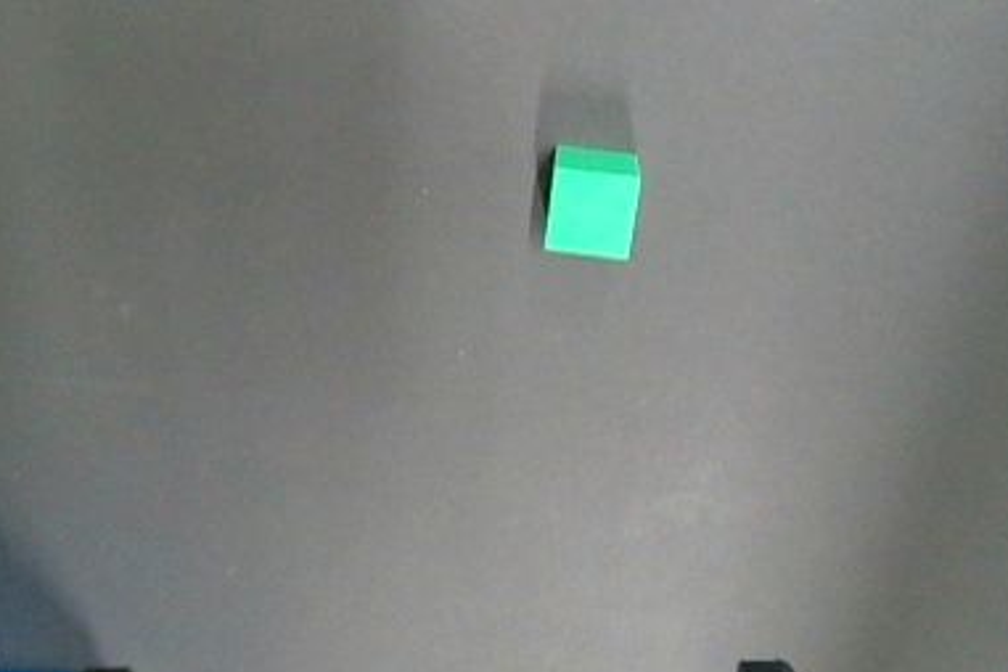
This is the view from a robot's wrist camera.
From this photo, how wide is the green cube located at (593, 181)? I'd say 1.4 inches.
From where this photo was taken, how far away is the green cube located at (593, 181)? Its depth is about 16.5 inches.
